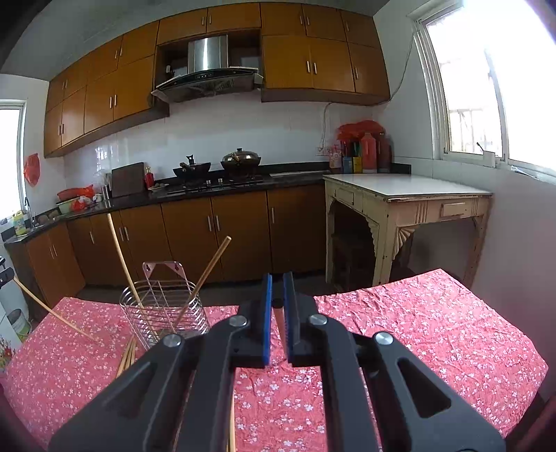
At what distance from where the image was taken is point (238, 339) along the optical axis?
0.071 metres

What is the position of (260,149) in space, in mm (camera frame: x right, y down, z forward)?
(-154, -715, 1896)

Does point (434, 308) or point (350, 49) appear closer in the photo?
point (434, 308)

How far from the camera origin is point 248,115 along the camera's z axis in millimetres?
1785

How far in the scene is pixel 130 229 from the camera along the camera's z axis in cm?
137.7

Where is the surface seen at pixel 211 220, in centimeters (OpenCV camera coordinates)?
(-46.3, -4.2, 144.6)

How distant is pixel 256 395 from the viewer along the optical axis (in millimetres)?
248

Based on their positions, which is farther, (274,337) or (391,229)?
(391,229)

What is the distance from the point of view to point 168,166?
1820 mm

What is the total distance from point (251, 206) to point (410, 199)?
40.52 inches

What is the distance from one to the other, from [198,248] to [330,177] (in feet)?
3.432

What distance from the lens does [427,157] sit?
4.136 feet

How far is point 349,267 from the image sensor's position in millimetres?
1163

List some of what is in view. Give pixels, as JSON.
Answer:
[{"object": "wire utensil holder", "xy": [164, 310]}]

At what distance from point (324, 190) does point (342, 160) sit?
0.587 meters

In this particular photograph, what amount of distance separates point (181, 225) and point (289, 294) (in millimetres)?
1500

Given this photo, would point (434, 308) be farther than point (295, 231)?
No

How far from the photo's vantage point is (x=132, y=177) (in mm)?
1726
